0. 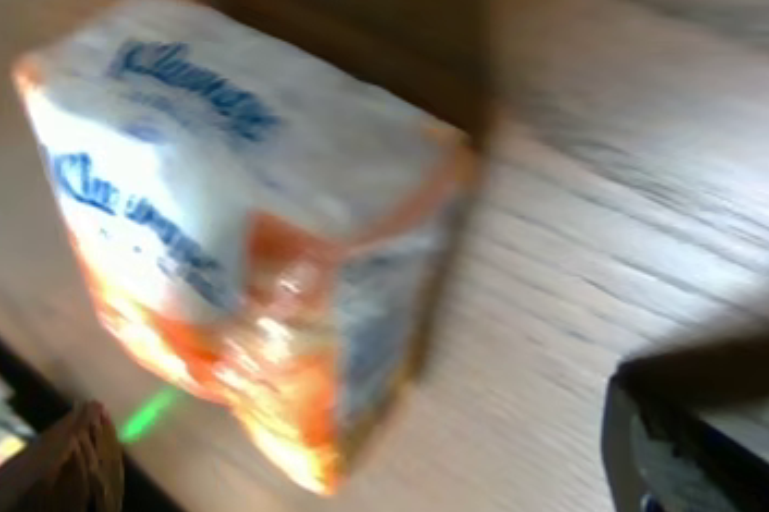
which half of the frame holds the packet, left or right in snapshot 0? left
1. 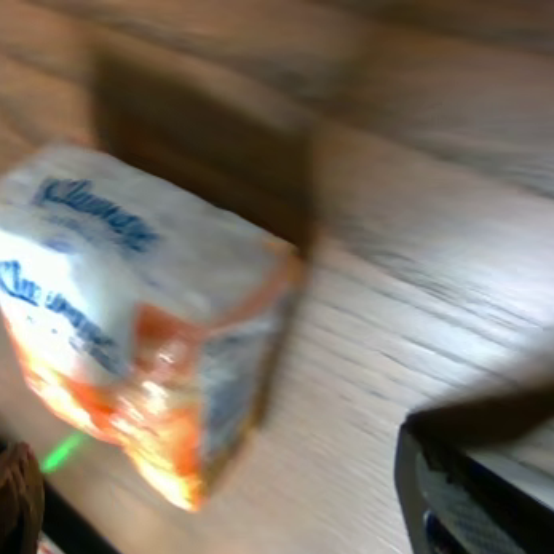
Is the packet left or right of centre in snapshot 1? left
